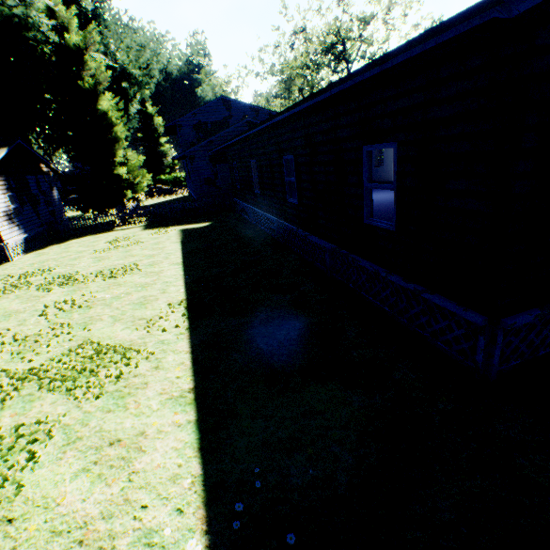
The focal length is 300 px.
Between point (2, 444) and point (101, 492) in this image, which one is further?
point (2, 444)

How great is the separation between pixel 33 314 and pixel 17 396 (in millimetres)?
4506

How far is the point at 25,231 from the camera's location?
18.1 meters

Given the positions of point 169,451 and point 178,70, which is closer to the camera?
point 169,451

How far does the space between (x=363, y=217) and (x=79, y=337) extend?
7.45m

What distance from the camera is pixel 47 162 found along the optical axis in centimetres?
2214

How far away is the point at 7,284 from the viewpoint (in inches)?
489

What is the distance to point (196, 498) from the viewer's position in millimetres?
3553

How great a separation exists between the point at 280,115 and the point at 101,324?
6.97m

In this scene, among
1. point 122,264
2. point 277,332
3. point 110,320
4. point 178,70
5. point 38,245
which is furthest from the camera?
point 178,70

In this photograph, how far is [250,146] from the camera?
14540mm

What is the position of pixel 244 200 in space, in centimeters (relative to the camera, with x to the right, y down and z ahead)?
(-188, -470, 1869)

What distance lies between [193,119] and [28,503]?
3431cm

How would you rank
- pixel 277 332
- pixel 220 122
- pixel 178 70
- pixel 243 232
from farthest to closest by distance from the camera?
1. pixel 178 70
2. pixel 220 122
3. pixel 243 232
4. pixel 277 332

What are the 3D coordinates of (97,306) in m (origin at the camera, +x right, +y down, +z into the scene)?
(-5.47, 0.93, 9.18)

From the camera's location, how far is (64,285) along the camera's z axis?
1138 centimetres

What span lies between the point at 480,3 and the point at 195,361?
617cm

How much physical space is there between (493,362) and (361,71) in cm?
448

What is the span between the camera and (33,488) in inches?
153

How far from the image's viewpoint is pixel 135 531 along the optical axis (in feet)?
10.8

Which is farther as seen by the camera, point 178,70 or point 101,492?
point 178,70

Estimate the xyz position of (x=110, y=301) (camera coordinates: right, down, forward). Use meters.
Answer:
(-5.19, 0.81, 9.41)

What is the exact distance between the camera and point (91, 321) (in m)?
8.25
